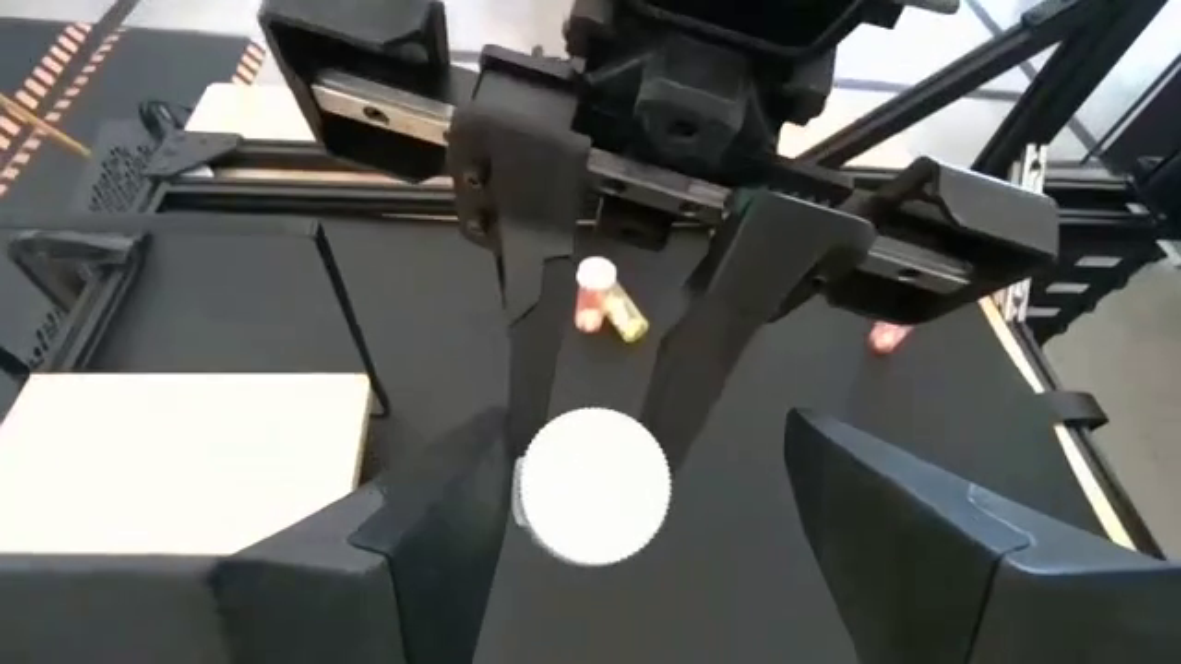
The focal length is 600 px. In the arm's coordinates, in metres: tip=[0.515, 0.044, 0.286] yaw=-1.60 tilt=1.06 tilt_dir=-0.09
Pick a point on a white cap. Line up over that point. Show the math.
White cap: pixel (591, 484)
Where the gripper would land: (650, 442)
Offset right in the picture ≈ -0.011 m
Offset up in the picture ≈ -0.007 m
Picture right, in the arm's axes = (cos(yaw), sin(yaw)) = (cos(-1.60), sin(-1.60)) = (-0.029, -1.000)
Picture up, in the arm's axes = (-sin(yaw), cos(yaw)) = (1.000, -0.029)
Move = offset right × picture right + offset up × picture up = -0.011 × (-0.029, -1.000) + (-0.007) × (1.000, -0.029) = (-0.007, 0.011) m
Goal = tip + move = (0.515, 0.044) + (-0.007, 0.011) = (0.508, 0.055) m
Distance to move = √((-0.007)² + 0.011²) = 0.013 m
Lined up already (within 0.02 m)? 0.013 < 0.02, so yes
